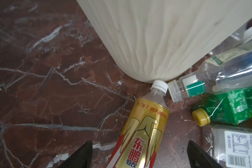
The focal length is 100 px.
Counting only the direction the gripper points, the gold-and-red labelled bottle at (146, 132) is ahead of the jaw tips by 4.8 centimetres.
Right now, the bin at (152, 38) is 9.3 centimetres from the gripper tips.
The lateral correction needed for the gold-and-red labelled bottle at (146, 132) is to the right.
